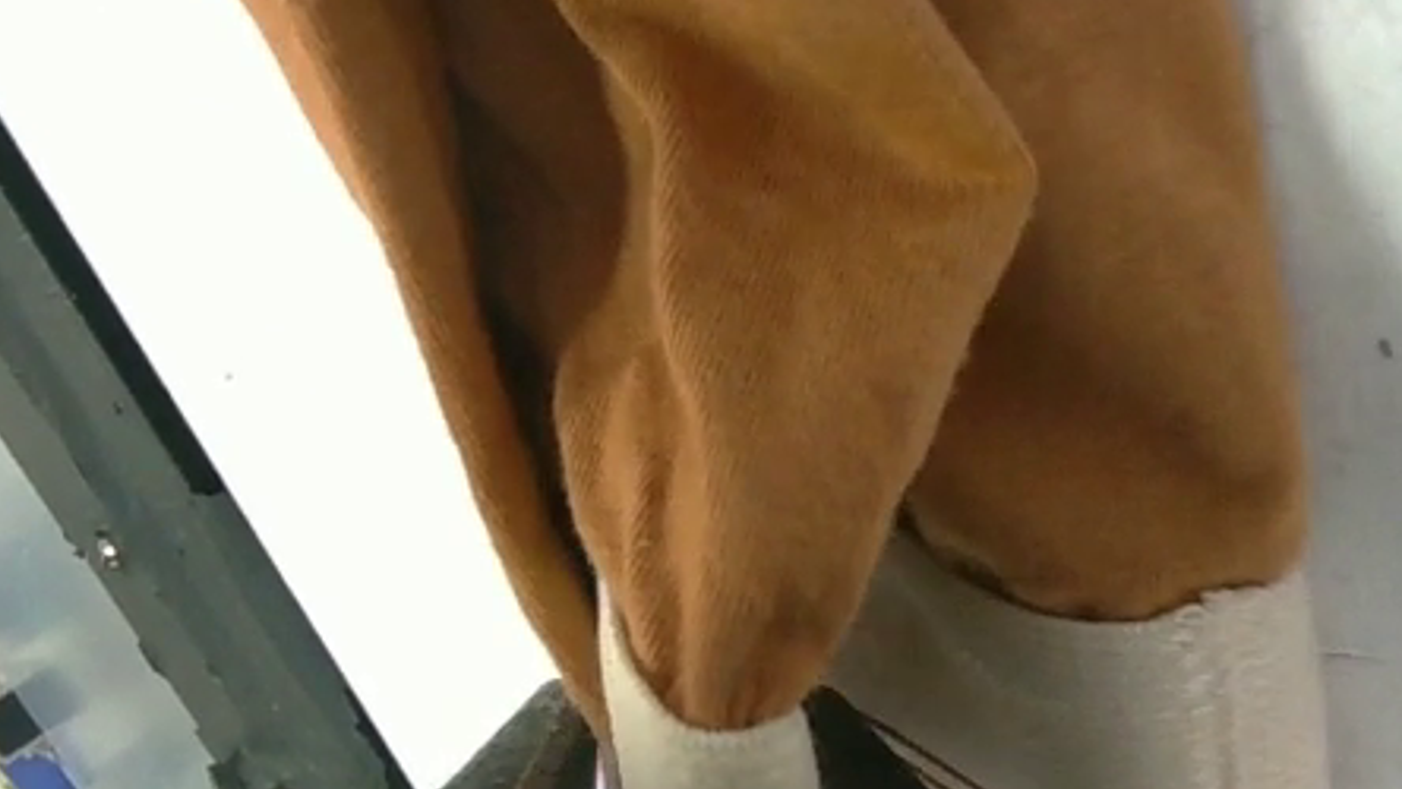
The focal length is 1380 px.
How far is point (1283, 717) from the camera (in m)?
0.107
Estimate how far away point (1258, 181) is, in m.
0.090
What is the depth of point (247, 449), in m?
0.268
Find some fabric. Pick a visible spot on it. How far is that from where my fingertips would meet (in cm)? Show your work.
Where the fingertips would meet: pixel (682, 713), depth ≈ 14.9 cm
Fabric: pixel (762, 58), depth ≈ 8.6 cm
Ahead = object depth − fingertip depth = 8.6 − 14.9 = -6.3 cm
Right of the fingertips ≈ 0.6 cm
Down from the fingertips ≈ -4.9 cm
Straight-line distance = √(ahead² + right² + down²) = √((-6.3)² + 0.6² + (-4.9)²) = 8.0 cm
